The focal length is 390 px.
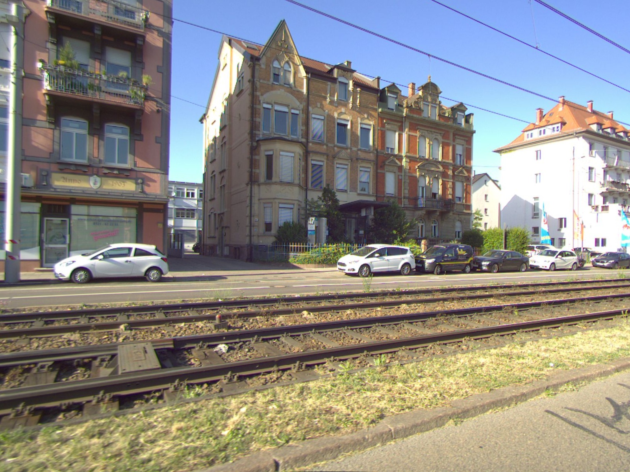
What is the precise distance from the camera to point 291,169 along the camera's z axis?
28.8 meters

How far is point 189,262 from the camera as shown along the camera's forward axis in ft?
79.3

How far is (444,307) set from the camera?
8010 millimetres

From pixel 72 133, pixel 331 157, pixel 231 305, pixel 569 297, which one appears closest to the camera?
pixel 231 305

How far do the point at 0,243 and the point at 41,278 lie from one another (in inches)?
177

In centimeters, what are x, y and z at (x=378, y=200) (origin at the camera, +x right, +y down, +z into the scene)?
(470, -250, 2827)

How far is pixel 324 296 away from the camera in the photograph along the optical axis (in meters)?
10.1

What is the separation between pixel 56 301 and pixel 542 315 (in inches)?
411

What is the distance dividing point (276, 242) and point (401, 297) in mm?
17099

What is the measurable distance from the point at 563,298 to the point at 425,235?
82.1 ft

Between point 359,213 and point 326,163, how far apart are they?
6.17 metres

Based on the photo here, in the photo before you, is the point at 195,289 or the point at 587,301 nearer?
the point at 587,301

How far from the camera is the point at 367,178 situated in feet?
111

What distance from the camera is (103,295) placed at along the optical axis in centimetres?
1055

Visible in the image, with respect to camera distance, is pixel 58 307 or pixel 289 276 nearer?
pixel 58 307

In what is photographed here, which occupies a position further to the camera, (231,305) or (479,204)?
(479,204)

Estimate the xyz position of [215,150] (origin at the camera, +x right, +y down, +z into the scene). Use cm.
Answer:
(-948, -787, 3754)

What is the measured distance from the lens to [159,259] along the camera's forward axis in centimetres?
1628

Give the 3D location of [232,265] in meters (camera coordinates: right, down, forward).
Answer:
(-4.84, 1.65, 22.89)

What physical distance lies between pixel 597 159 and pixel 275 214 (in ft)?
159

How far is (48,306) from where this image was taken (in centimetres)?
819

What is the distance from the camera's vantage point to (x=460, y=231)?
38.9 meters

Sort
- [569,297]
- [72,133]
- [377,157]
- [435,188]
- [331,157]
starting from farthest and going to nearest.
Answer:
[435,188], [377,157], [331,157], [72,133], [569,297]
